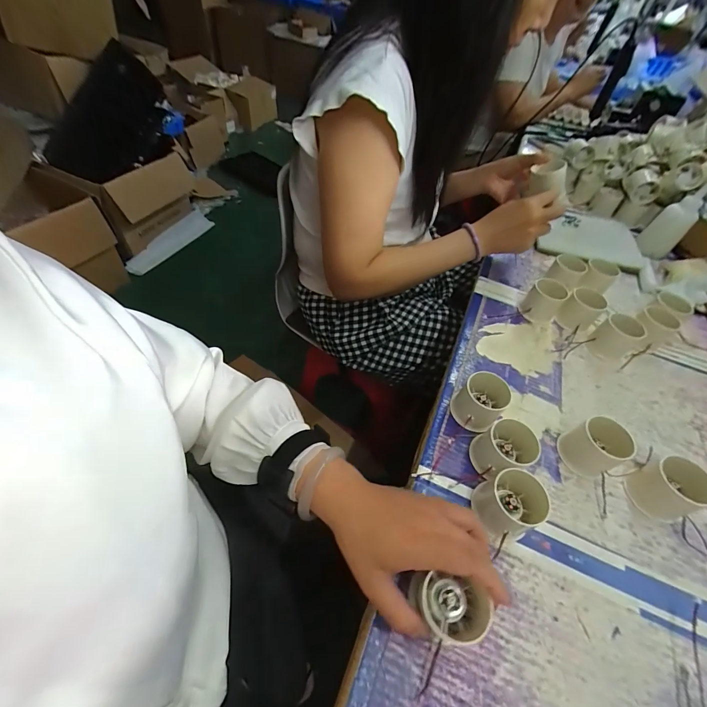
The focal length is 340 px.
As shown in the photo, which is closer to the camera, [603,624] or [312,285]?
[603,624]

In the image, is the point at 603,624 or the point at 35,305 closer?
the point at 35,305

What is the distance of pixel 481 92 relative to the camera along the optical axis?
0.427m

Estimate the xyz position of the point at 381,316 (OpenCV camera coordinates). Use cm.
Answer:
(5.2, -7.0, 63.3)

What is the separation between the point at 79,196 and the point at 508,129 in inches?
62.82

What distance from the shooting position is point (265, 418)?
31.8 centimetres

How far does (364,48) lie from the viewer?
1.272 ft

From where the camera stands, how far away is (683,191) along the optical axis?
687 mm

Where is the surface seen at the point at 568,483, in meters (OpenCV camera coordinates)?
(0.236, 0.143, 0.369)

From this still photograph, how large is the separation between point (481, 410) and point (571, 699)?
239 millimetres

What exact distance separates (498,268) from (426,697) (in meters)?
0.585

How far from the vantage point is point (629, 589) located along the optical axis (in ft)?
1.019

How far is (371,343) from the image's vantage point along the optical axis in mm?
645

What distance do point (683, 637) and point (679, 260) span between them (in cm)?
67.8

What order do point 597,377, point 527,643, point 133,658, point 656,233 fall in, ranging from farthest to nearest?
point 656,233 → point 597,377 → point 527,643 → point 133,658

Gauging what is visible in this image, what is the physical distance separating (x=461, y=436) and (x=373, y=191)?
336 millimetres

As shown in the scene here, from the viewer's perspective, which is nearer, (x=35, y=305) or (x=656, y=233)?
(x=35, y=305)

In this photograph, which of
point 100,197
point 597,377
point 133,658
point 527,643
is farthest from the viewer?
point 100,197

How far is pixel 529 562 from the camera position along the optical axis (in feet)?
1.037

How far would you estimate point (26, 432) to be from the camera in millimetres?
155

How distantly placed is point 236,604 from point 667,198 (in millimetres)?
1021

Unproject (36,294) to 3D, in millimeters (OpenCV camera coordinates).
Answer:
(-153, -29, 162)

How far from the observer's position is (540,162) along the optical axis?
57.0 centimetres
